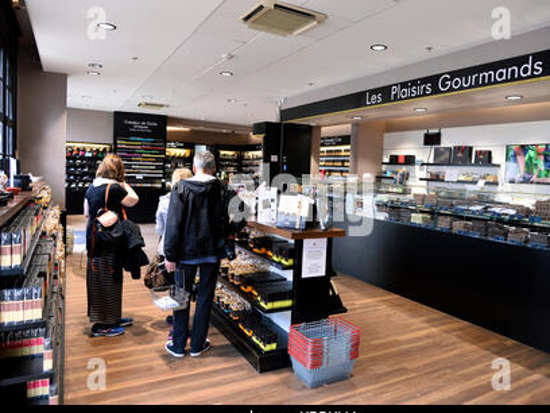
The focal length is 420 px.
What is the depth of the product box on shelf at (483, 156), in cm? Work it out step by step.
Endpoints: (473, 157), (492, 157)
True span ~ 31.7 cm
Apparent span = 492 - 473 = 19 px
Depth = focal length * true span / apparent span = 420 * 31.7 / 19 = 700.7 cm
